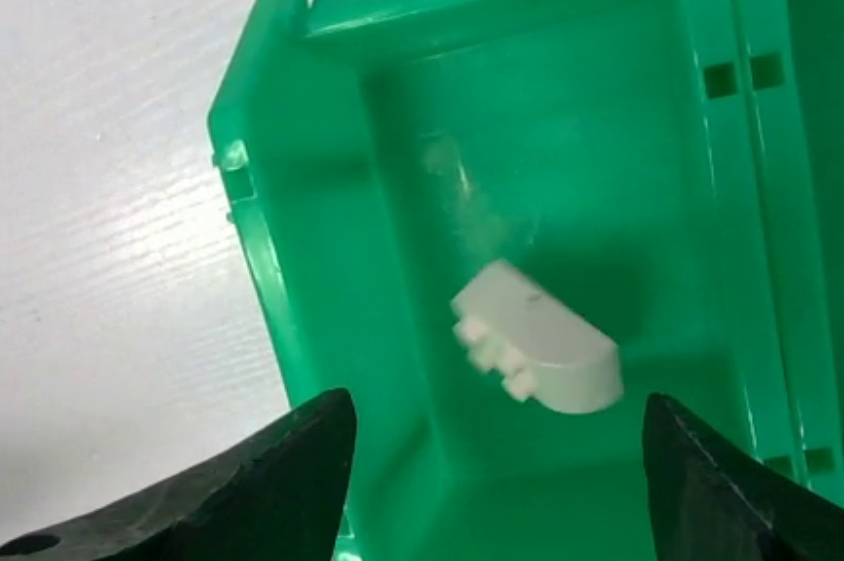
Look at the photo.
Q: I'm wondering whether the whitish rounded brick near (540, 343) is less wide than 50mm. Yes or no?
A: Yes.
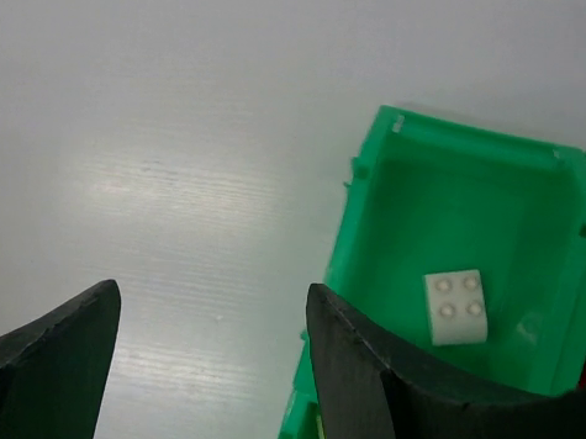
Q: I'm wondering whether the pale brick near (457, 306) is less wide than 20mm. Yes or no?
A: No.
